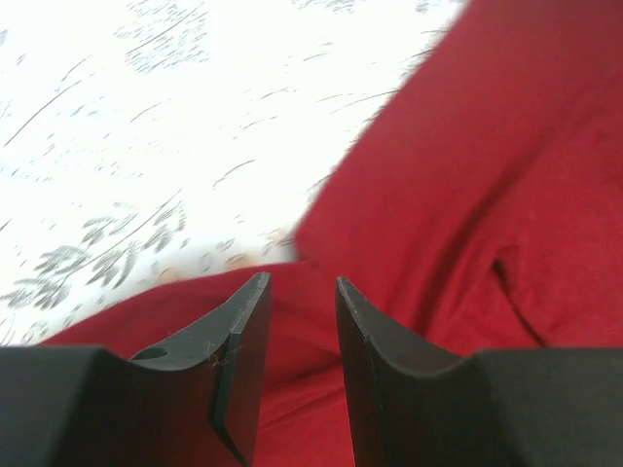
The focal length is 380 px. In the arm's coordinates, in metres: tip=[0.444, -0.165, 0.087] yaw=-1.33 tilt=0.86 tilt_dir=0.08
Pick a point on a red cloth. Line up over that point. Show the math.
Red cloth: pixel (470, 213)
Spot straight below the gripper: (281, 267)
Error right in the image ≈ 0.116 m
Error up in the image ≈ 0.030 m
Image right, in the arm's axes = (cos(yaw), sin(yaw)) = (cos(-1.33), sin(-1.33)) = (0.238, -0.971)
Image up, in the arm's axes = (-sin(yaw), cos(yaw)) = (0.971, 0.238)
Move = error right × image right + error up × image up = 0.116 × (0.238, -0.971) + 0.030 × (0.971, 0.238) = (0.057, -0.105) m
Goal = tip + move = (0.444, -0.165) + (0.057, -0.105) = (0.501, -0.270) m
Length of the move = √(0.057² + (-0.105)²) = 0.119 m
Lined up before moving (within 0.02 m)? 0.119 ≥ 0.02, so no
